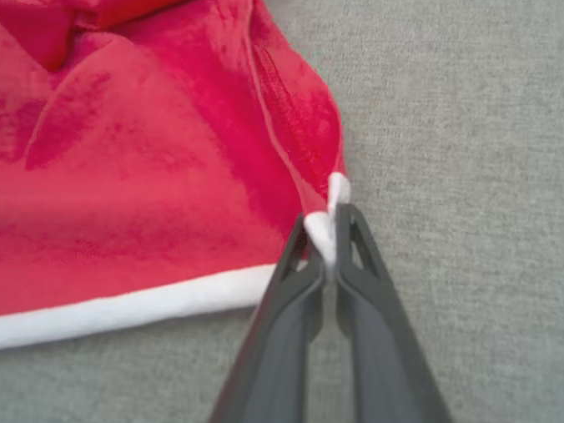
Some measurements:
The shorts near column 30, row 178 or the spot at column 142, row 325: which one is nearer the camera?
The spot at column 142, row 325.
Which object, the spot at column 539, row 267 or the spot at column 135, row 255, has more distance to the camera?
The spot at column 135, row 255.
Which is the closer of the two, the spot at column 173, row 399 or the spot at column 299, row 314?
The spot at column 299, row 314.
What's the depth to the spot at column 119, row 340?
12.5 cm.
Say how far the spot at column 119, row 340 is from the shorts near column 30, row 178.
6.8 cm.
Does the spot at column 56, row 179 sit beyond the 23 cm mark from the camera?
No.
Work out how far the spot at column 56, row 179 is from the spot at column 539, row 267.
15.4 cm.
